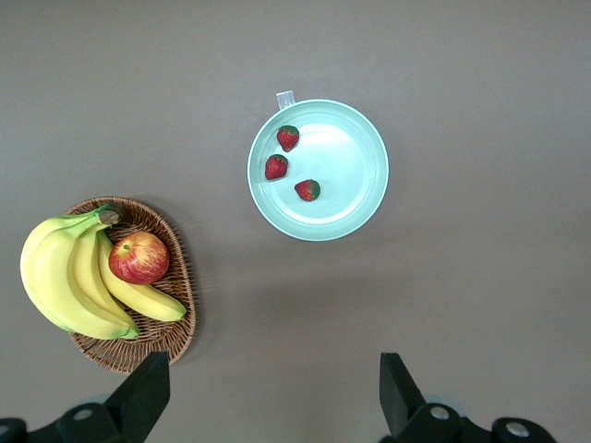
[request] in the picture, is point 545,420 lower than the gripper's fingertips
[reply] Yes.
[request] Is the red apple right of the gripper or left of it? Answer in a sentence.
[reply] For alignment with the red apple, the direction of travel is left.
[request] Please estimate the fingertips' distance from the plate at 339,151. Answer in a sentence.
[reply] The plate at 339,151 is located 15.6 in from the end effector's fingertips.
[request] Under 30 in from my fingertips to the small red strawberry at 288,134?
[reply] yes
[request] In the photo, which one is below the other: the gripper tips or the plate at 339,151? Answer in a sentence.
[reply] The gripper tips appear below the plate at 339,151 in the photo.
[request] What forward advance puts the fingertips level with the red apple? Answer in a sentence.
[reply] In the pointing direction, the distance still to close between the jaws and the red apple is 12.6 in.
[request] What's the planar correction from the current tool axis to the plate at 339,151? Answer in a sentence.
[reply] The in-plane displacement from the gripper axis to the plate at 339,151 amounts to 2.7 in to the right and 5.4 in up.
